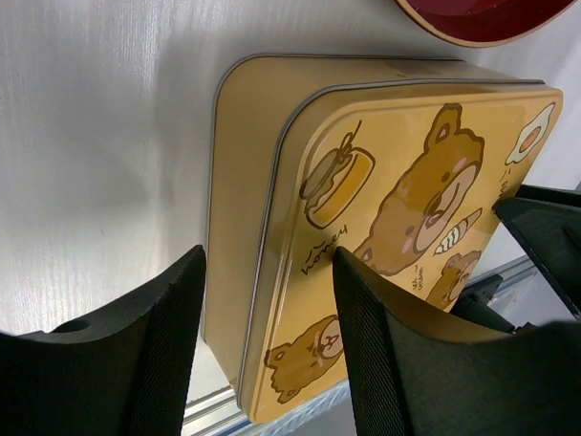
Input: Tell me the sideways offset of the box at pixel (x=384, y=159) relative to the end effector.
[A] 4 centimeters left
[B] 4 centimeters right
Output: [B]
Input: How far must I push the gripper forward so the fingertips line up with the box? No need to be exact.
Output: 2 centimeters
